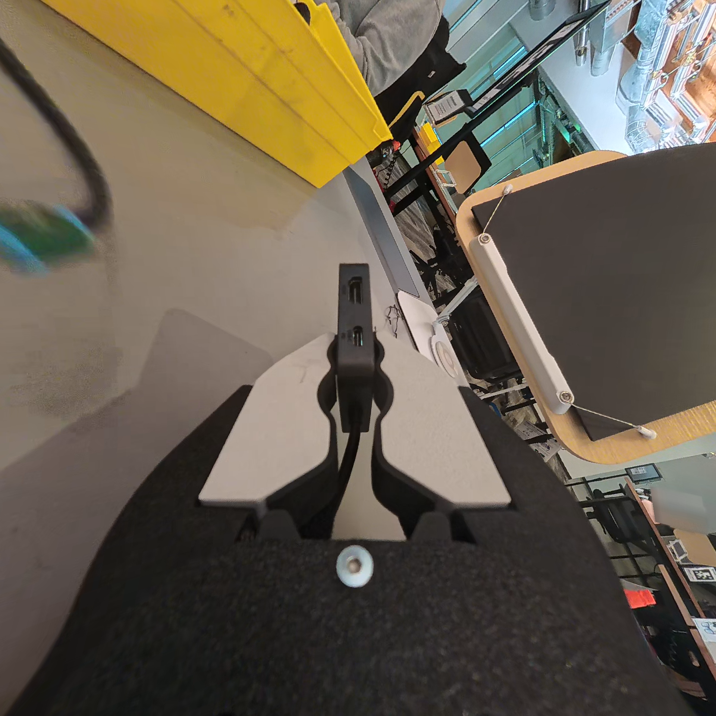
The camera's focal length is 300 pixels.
Give me the depth of the spot at pixel (199, 599). Use centimetres. Just the number.
Answer: 4.5
Checking: how far is the black switch @ (355, 321) from my camera right now? Use centimetres. Just the number.
Answer: 11.2
Find the real distance, not the image one, between the black switch @ (355, 321) and the spot at pixel (687, 94). Use centimetres. Just the number.
Answer: 561.9
quick q: the spot at pixel (300, 459) under 9 cm from the cam?
Answer: Yes
depth of the spot at pixel (154, 458)
Use centimetres. Just the number.
Answer: 12.1
Which one is closer to the lens, the spot at pixel (522, 257) or the spot at pixel (687, 94), in this image?
Answer: spot at pixel (522, 257)
